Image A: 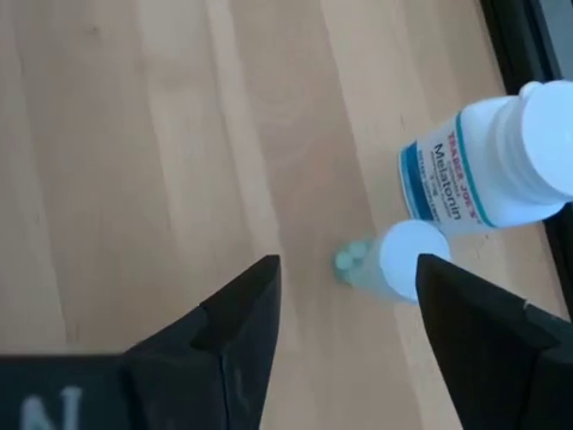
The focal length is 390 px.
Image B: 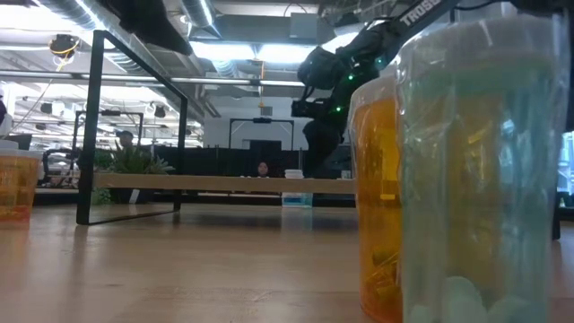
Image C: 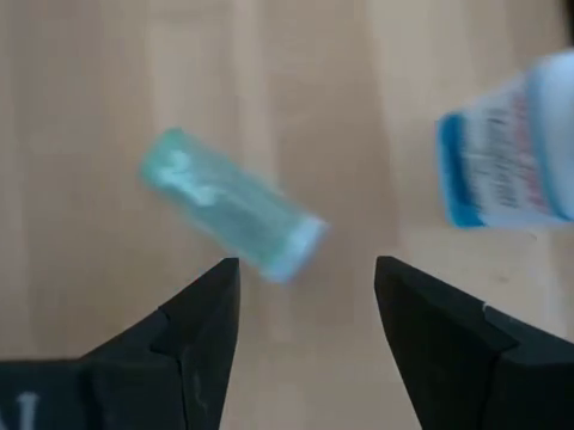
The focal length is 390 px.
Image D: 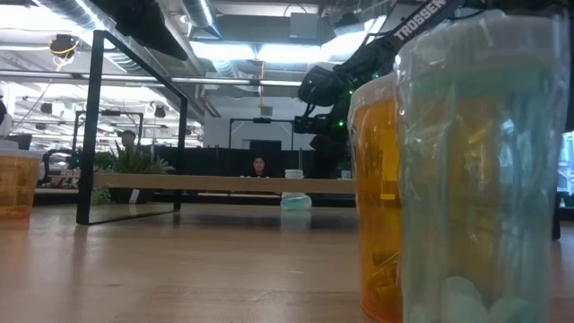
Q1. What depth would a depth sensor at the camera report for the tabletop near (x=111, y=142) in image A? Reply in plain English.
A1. About 17.6 cm from the camera.

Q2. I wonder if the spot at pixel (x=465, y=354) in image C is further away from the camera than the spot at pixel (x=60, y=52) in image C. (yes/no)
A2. No

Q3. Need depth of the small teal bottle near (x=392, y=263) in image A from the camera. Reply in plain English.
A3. The small teal bottle near (x=392, y=263) in image A sits about 12.4 cm away.

